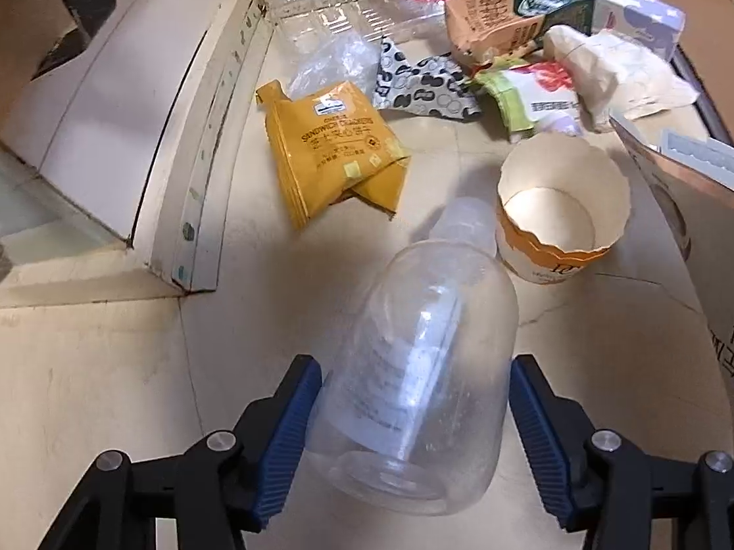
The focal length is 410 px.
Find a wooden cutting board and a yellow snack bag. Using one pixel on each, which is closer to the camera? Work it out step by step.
Wooden cutting board: pixel (716, 28), depth ~ 26.9 cm
Yellow snack bag: pixel (329, 141), depth ~ 16.9 cm
Compare the depths: 16.9 < 26.9
Answer: yellow snack bag
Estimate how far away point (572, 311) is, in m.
0.185
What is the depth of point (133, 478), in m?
0.061
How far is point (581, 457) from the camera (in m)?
0.072
